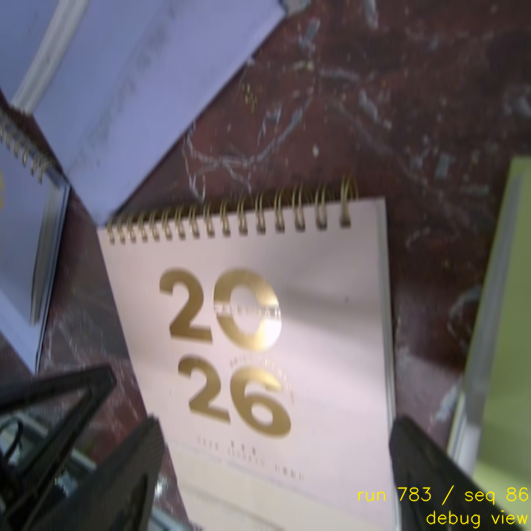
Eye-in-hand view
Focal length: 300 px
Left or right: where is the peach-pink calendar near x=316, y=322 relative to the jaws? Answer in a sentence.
For the peach-pink calendar near x=316, y=322, it's right.
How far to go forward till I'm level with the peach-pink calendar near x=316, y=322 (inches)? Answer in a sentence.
I'd say 1.3 inches.
